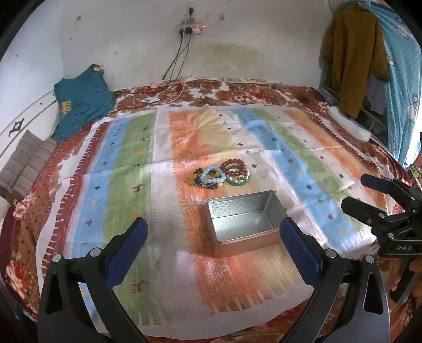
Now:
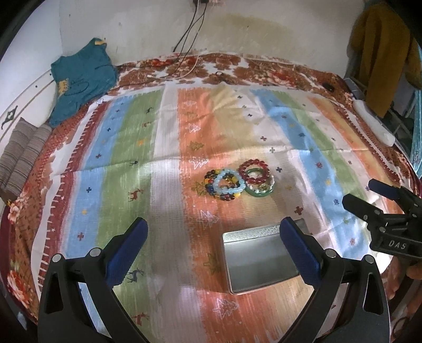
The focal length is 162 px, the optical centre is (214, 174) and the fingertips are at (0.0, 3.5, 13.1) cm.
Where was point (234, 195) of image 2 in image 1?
[217, 184]
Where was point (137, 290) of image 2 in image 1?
[138, 260]
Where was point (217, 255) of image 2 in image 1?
[206, 228]
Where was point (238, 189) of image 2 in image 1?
[220, 179]
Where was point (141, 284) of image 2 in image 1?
[142, 254]
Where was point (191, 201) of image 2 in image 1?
[184, 190]
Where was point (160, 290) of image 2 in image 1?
[159, 257]
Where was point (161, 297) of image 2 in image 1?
[160, 264]
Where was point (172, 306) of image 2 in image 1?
[169, 271]
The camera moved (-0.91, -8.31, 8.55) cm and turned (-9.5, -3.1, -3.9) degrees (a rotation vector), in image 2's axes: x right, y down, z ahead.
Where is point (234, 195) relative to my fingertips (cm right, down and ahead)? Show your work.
Match in image 1: (217, 184)
Lens distortion: small
With the camera's turn undone = (217, 184) rotated by (9.5, 3.1, 3.9) degrees = (226, 158)
Disparity in y = 158 - 195 = -37 px
Pixels from centre = 158 - 174 = -16 px
Depth = (focal length * move down - pixels from centre * move ahead) / disparity = (162 * (-8.31) - (-16) * 8.55) / (-37) = (-1346.22 - (-136.8)) / (-37) = -1209.42 / (-37) = 32.7 cm
Right of the camera ~ 4.2 cm
Down from the camera ~ 4.4 cm
From the fingertips = (right, down, depth) - fingertips = (4.2, 4.4, 32.7) - (0.0, 3.5, 13.1) = (4.2, 0.9, 19.6) cm
Between the fingers? no
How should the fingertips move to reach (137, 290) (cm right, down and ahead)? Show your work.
Match in image 1: (138, 260)
Lens distortion: too large to triangulate
Estimated depth ~ 19.1 cm
Right of the camera ~ -12.5 cm
Down from the camera ~ 19.0 cm
From the fingertips = (right, down, depth) - fingertips = (-12.5, 19.0, 19.1) - (0.0, 3.5, 13.1) = (-12.5, 15.5, 6.0) cm
Between the fingers? no
